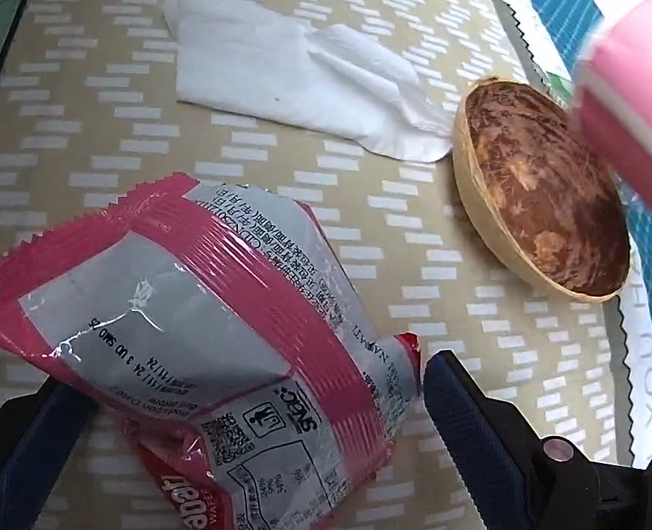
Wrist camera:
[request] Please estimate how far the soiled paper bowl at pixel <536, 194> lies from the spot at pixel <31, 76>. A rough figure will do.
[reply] ~9 in.
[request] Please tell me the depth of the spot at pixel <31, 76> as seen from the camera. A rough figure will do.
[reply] ~5 in.
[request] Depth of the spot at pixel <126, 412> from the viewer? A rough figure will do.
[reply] ~3 in.
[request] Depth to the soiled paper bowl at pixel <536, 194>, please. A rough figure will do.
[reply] ~8 in.
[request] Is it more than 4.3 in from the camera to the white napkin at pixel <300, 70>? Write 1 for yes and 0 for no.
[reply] 1
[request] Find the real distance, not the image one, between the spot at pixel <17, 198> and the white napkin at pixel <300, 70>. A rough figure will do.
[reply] ~4 in.
